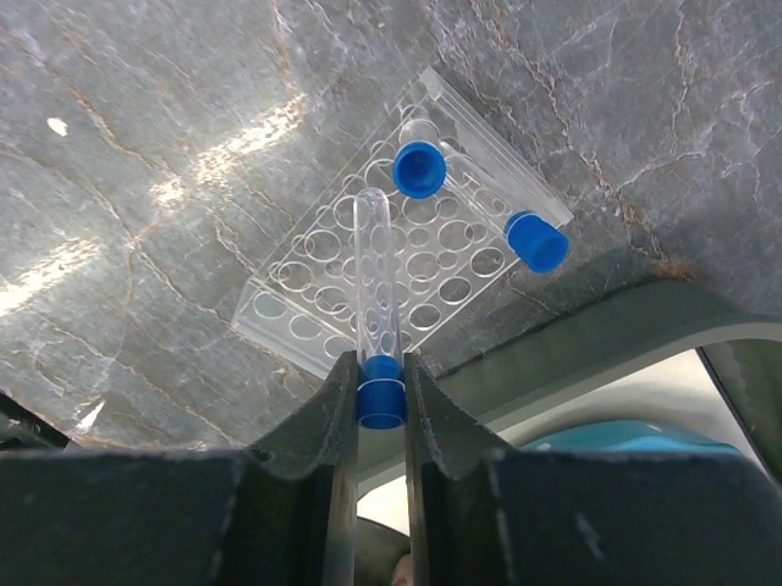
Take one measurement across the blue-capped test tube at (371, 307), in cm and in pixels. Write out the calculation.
True span ≈ 1.2 cm
Edges: (356, 308), (397, 307)
Span in the image = sqrt((397 - 356)^2 + (308 - 307)^2) = 41 px
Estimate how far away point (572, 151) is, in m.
0.208
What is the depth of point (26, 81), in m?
0.181
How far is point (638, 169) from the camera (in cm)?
21.4
